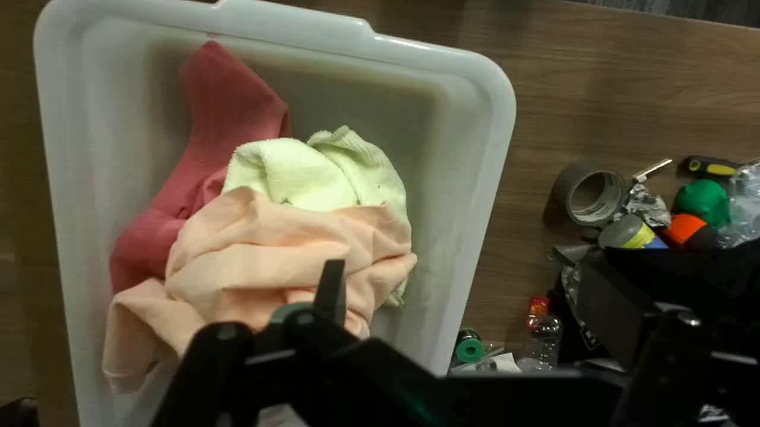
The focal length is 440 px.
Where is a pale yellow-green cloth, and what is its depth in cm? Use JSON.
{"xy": [332, 171], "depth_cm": 29.5}
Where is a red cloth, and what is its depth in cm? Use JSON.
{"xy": [228, 106], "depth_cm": 31.9}
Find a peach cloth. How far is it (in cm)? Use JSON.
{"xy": [261, 255], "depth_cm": 25.4}
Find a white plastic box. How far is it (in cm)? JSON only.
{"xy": [504, 106], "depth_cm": 26.1}
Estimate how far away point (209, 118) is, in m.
0.323
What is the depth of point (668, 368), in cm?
8.9
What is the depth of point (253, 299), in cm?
26.3
